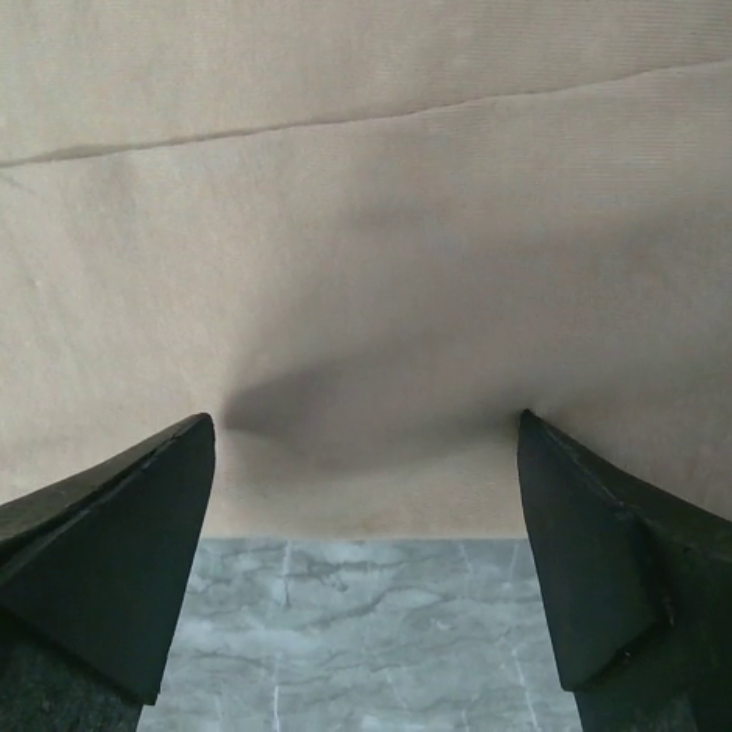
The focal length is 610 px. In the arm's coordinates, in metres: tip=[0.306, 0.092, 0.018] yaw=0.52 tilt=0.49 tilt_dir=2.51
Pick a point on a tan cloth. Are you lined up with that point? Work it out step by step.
Tan cloth: at (366, 221)
Spot straight below the gripper: (368, 419)
Gap right in the image ~ 0.001 m
Gap up in the image ~ 0.049 m
Image right, in the arm's axes = (cos(yaw), sin(yaw)) = (cos(0.52), sin(0.52)) = (0.868, 0.497)
Image up, in the arm's axes = (-sin(yaw), cos(yaw)) = (-0.497, 0.868)
Move = gap right * image right + gap up * image up = 0.001 * (0.868, 0.497) + 0.049 * (-0.497, 0.868) = (-0.023, 0.043) m
New position = tip + move = (0.306, 0.092) + (-0.023, 0.043) = (0.283, 0.135) m
Distance to move = sqrt((-0.023)**2 + 0.043**2) = 0.049 m
Lined up (within 0.02 m)? 0.049 >= 0.02, so no
